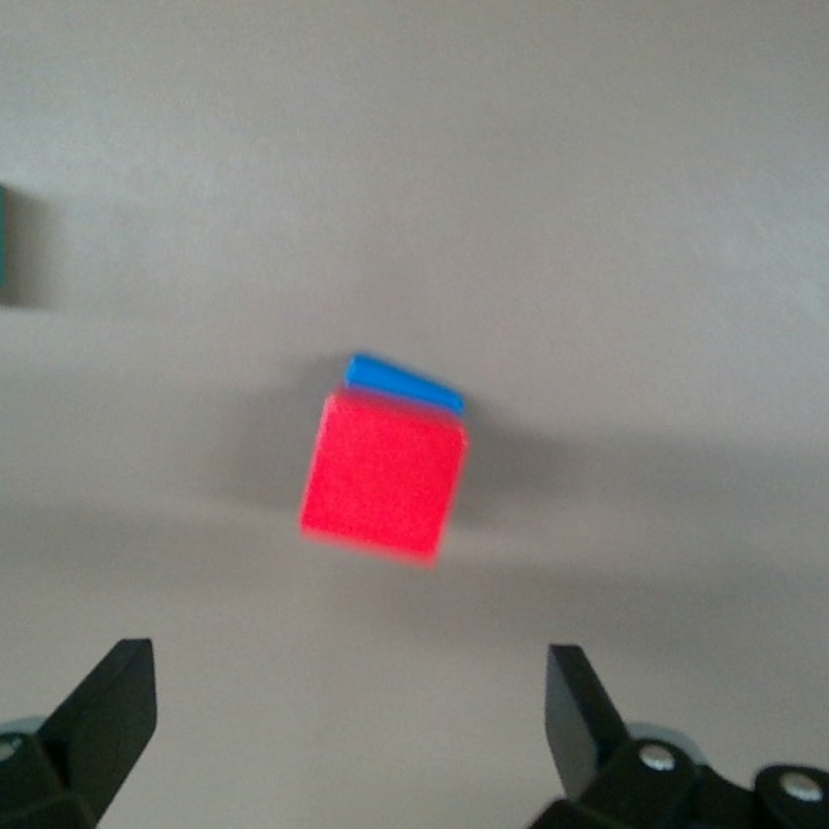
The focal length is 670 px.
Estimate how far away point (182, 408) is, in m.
0.326
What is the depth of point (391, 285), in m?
0.316
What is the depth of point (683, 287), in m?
0.314
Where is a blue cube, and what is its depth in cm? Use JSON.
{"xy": [401, 382], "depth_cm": 28.3}
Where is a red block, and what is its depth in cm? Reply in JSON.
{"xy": [382, 475], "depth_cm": 22.9}
